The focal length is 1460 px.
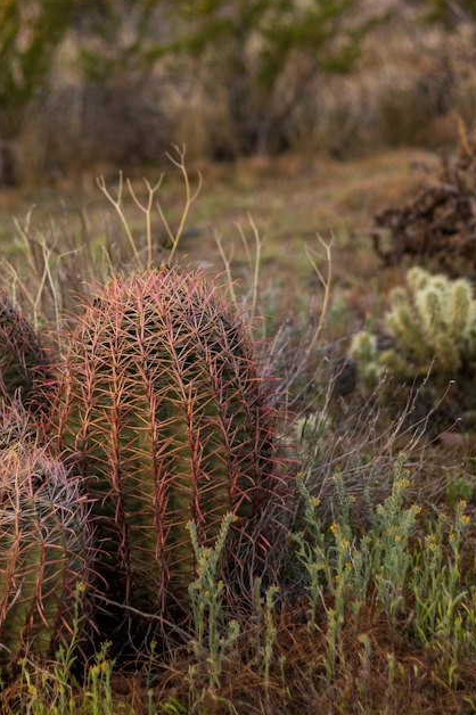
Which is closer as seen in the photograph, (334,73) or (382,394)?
(382,394)

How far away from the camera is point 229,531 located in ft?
12.6

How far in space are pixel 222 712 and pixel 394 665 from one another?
0.43 m

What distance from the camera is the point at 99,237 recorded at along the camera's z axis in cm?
700

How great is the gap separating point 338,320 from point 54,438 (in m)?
3.07

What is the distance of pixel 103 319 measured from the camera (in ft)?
12.3

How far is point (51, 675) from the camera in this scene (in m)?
3.51

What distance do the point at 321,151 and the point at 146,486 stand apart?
8.48 metres

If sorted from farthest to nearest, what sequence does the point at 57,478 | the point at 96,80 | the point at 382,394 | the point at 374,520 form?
the point at 96,80 > the point at 382,394 > the point at 374,520 > the point at 57,478

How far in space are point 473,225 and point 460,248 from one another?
5.5 inches

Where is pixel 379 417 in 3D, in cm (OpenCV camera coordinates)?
(52, 22, 543)

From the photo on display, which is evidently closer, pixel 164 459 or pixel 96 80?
pixel 164 459

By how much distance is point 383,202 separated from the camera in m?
9.54

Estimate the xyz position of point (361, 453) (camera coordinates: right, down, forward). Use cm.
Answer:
(40, 31, 477)

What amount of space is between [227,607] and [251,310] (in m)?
1.62

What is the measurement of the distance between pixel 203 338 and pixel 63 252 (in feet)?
8.20

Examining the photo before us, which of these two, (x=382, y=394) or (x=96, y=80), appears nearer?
(x=382, y=394)

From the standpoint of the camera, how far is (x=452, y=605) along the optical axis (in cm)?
374

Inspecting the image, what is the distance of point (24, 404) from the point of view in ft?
13.8

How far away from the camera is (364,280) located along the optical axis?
7849 mm

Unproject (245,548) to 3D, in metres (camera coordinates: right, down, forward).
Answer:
(0.02, 0.51, 3.98)

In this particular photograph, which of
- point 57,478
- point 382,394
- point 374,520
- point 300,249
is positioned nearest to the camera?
point 57,478

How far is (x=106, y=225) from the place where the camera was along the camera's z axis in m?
6.80
